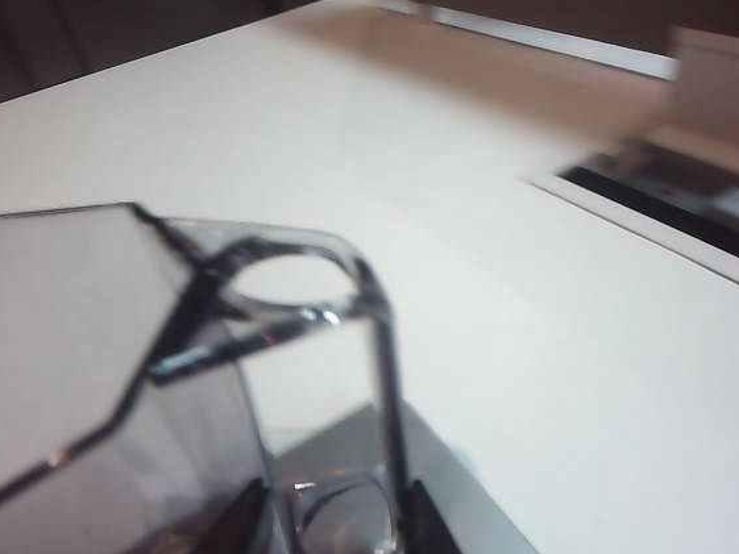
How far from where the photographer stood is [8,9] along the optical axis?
5.540 ft

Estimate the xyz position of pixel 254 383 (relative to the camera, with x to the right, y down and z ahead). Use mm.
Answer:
(-47, 44, 248)

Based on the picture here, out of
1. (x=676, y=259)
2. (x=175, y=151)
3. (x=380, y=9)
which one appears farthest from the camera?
(x=380, y=9)

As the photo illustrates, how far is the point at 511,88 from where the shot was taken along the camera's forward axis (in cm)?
44.3

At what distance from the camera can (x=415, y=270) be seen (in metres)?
0.290

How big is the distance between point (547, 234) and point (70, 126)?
438 mm

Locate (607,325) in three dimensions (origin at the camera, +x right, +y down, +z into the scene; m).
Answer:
(0.096, 0.020, 0.239)

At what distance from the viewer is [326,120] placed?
1.490 feet

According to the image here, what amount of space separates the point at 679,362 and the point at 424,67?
363 mm

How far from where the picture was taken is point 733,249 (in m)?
0.262

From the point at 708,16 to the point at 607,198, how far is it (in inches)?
5.48

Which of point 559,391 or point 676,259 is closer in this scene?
point 559,391

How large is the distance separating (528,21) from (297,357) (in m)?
0.361

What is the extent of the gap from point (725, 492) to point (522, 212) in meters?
0.170

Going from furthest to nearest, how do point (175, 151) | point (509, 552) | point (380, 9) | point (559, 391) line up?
point (380, 9) → point (175, 151) → point (559, 391) → point (509, 552)

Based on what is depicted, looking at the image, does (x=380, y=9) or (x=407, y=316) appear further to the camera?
(x=380, y=9)

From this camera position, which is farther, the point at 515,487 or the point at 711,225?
the point at 711,225

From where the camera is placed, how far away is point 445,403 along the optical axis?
0.731 feet

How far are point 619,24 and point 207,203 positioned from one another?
0.987 ft

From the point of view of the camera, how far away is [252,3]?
238.1cm

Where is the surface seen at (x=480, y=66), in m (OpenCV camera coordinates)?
(0.091, -0.174, 0.489)

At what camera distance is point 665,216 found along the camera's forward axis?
289mm

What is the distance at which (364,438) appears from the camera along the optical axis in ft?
0.626
